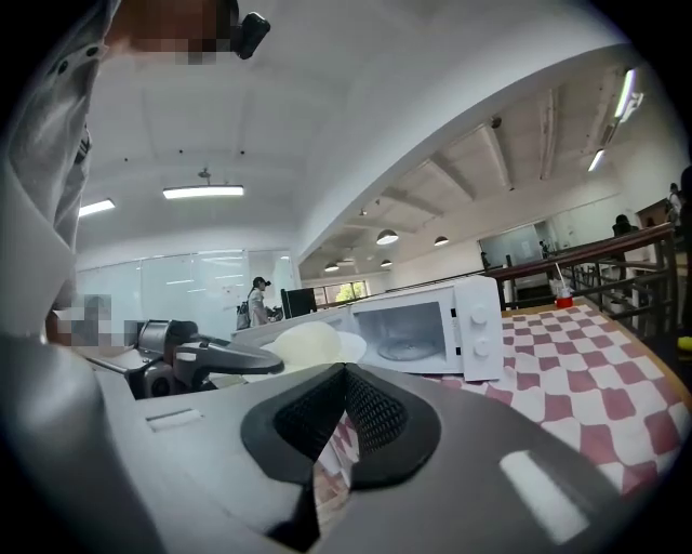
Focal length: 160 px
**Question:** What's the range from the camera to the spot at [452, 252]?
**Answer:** The spot at [452, 252] lies at roughly 4.738 m from the camera.

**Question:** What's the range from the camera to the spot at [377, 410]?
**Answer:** The spot at [377, 410] lies at roughly 0.072 m from the camera.

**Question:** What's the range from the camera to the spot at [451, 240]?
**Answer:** The spot at [451, 240] lies at roughly 4.853 m from the camera.

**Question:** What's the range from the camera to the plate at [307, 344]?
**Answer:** The plate at [307, 344] lies at roughly 0.190 m from the camera.

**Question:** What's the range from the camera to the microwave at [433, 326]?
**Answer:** The microwave at [433, 326] lies at roughly 0.634 m from the camera.

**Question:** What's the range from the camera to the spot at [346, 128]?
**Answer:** The spot at [346, 128] lies at roughly 1.783 m from the camera.

